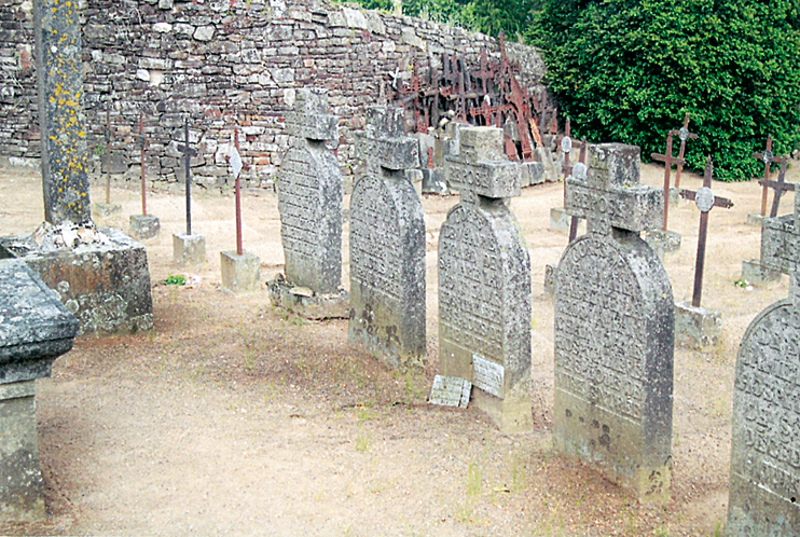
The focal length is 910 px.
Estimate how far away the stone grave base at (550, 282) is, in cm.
988.3
